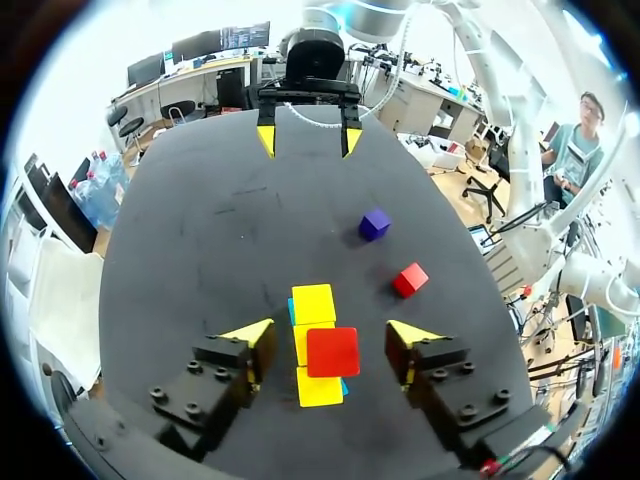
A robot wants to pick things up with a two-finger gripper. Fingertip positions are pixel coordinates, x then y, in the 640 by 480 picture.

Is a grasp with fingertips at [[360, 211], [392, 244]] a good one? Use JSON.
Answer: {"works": true}

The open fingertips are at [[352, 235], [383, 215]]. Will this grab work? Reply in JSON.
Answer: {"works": true}

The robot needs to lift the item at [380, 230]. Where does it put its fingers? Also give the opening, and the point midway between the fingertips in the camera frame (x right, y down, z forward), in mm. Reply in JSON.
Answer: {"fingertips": [[363, 209], [389, 249]], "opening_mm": 78, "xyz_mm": [69, -24, 311]}

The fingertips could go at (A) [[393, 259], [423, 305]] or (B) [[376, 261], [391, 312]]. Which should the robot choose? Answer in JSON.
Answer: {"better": "A", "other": "misses"}

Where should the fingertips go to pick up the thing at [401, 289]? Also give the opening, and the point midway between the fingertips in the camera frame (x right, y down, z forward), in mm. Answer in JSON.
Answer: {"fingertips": [[391, 268], [422, 296]], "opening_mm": 58, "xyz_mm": [105, 52, 269]}

